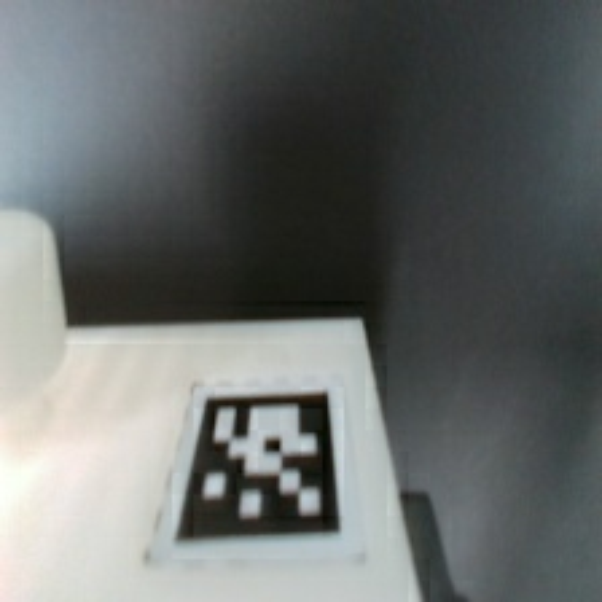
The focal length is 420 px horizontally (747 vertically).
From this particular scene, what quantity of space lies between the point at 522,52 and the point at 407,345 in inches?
1.58

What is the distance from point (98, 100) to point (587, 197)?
101mm

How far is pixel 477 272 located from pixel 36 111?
0.096 m

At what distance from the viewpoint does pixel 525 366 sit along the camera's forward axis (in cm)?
9.4

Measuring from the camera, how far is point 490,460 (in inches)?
3.92

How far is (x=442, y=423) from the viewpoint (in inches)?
3.87

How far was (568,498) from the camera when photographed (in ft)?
0.328

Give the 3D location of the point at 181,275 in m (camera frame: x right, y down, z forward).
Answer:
(-0.028, -0.003, 0.095)

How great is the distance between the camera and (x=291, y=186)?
90 mm

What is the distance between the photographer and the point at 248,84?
0.087m

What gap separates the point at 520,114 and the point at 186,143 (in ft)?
0.222

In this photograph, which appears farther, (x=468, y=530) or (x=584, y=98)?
(x=468, y=530)

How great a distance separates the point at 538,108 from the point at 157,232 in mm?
80

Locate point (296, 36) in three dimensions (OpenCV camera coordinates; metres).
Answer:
(-0.002, -0.029, 0.084)

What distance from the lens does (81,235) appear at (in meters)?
0.095

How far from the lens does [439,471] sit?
0.331 feet

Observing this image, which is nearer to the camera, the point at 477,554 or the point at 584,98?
the point at 584,98

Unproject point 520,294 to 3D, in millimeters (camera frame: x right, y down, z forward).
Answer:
(46, 0, 91)

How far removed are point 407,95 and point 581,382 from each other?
0.176 ft

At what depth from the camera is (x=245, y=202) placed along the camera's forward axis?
0.091m
